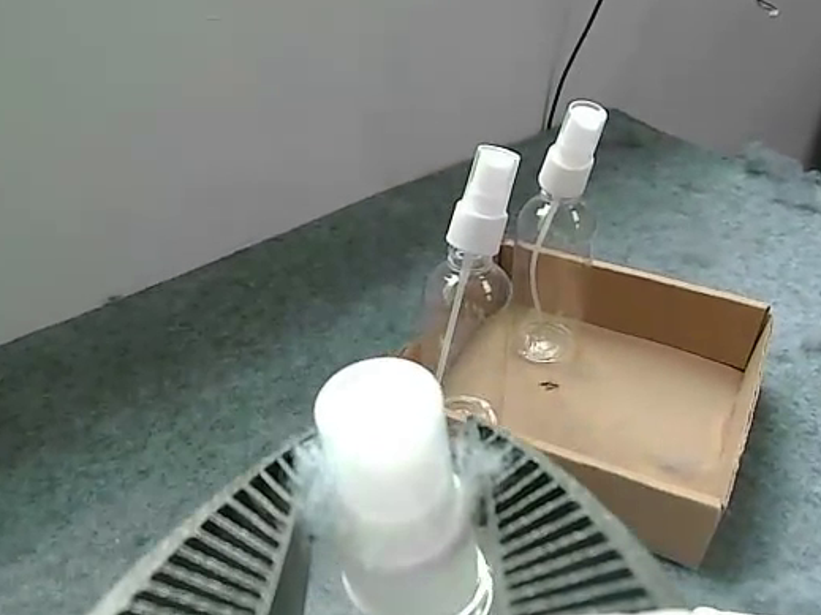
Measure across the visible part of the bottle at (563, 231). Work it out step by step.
Actual size ≈ 3.9 cm
Edges: (518, 227), (593, 235)
Size in pixels = √((593 - 518)² + (235 - 227)²) = 75 px
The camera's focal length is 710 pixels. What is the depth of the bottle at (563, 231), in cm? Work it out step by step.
Depth = focal length · actual size / size in pixels = 710 · 3.9 / 75 = 36.9 cm
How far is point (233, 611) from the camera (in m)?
0.090
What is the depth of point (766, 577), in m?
0.303
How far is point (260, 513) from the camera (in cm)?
10.9
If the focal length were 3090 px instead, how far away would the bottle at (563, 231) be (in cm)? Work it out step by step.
Depth = focal length · actual size / size in pixels = 3090 · 3.9 / 75 = 160.7 cm
